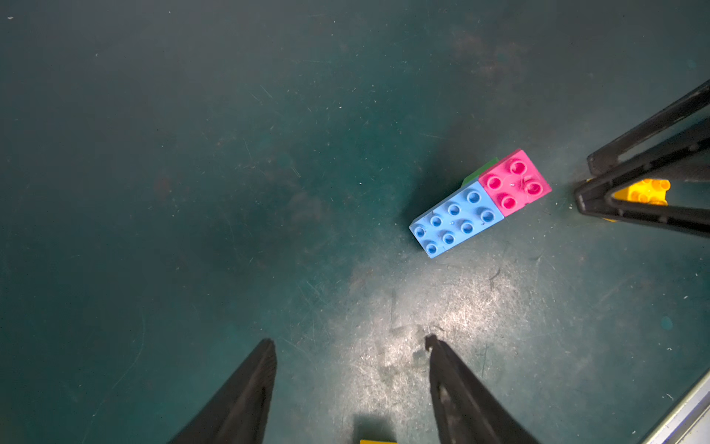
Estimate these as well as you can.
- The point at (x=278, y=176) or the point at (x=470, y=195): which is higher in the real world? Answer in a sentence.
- The point at (x=470, y=195) is higher.
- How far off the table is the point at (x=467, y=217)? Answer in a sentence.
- Its height is 2.1 inches.
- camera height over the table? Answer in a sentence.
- It's 8.6 inches up.
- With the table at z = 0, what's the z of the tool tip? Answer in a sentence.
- The tips are 4.7 inches up.
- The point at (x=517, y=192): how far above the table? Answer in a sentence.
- It's 2.7 inches up.
